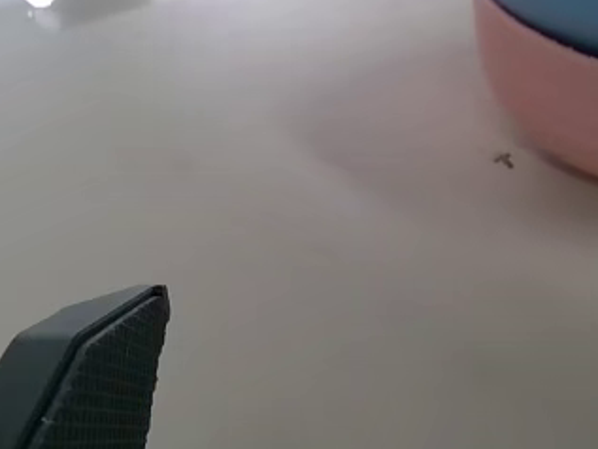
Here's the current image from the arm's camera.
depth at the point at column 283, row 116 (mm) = 269
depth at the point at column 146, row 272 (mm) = 206
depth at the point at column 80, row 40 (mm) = 310
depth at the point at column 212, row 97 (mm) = 277
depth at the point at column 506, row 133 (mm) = 262
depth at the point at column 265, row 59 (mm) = 300
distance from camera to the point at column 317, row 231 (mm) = 222
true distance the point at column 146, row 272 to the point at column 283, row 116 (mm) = 89
